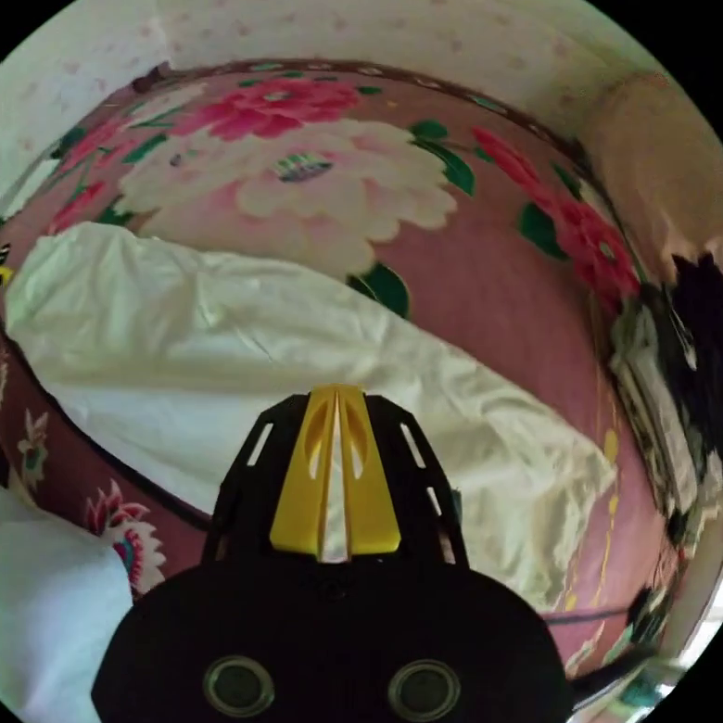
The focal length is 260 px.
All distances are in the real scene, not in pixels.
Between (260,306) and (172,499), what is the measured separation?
0.264 meters

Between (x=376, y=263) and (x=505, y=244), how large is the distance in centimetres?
27.1

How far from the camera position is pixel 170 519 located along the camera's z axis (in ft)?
0.728

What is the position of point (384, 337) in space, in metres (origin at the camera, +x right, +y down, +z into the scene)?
(0.027, -0.029, 0.316)

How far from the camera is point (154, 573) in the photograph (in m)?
0.192

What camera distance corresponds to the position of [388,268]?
37.0 centimetres

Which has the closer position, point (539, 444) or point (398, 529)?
point (398, 529)

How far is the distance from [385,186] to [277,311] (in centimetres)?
33.5

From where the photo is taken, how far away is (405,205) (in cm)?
42.7

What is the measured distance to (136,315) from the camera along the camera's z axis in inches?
11.09

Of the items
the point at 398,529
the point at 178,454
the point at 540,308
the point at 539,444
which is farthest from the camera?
the point at 540,308

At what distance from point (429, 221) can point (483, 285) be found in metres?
0.145

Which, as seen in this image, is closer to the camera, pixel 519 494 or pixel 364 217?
pixel 519 494

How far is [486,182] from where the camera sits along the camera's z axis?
0.506 m

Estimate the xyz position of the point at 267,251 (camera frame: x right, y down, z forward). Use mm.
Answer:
(-134, -165, 354)

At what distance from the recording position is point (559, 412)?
1.103ft

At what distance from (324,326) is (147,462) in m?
0.278

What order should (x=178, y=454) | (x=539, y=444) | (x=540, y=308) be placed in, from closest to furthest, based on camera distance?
(x=178, y=454)
(x=539, y=444)
(x=540, y=308)

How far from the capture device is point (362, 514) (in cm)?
6.2

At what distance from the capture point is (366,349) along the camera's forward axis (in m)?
0.308

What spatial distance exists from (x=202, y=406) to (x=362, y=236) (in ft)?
1.083

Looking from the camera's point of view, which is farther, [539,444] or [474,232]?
[474,232]

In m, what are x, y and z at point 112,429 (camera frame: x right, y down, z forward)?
(-0.324, 0.080, 0.233)
